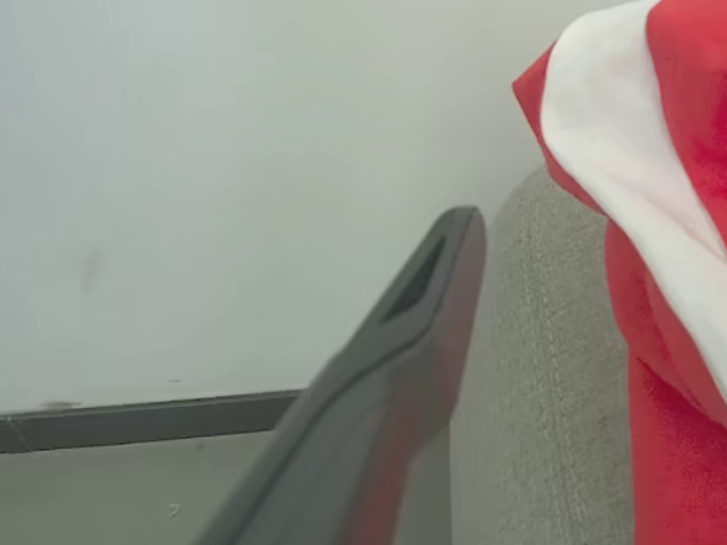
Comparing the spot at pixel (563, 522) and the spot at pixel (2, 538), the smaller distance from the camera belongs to the spot at pixel (563, 522).
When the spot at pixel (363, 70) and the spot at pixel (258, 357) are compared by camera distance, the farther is the spot at pixel (258, 357).
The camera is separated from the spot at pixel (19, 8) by 41 centimetres.
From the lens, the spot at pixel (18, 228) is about 53 centimetres away.
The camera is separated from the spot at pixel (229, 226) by 51 centimetres.
